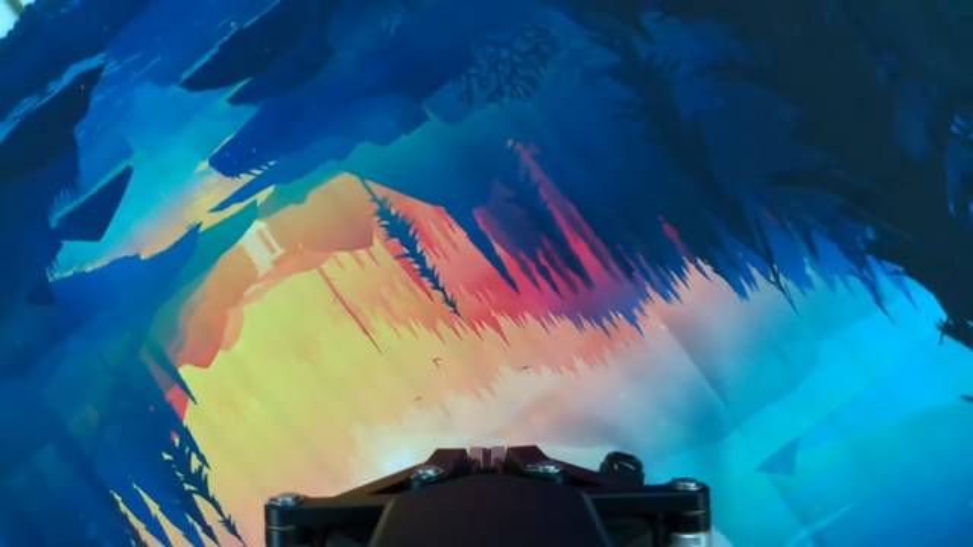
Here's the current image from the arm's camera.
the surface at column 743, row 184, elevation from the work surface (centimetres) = 0.0
